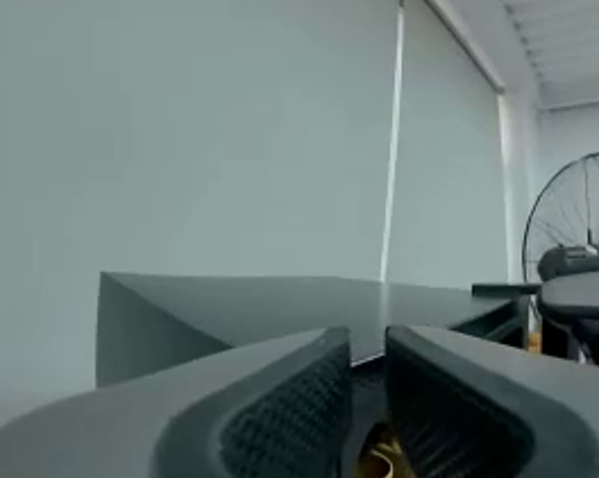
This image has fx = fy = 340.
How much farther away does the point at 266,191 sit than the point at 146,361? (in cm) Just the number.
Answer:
72.2
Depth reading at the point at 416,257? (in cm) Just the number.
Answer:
154.5
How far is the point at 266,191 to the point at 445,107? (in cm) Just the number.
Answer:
131.4
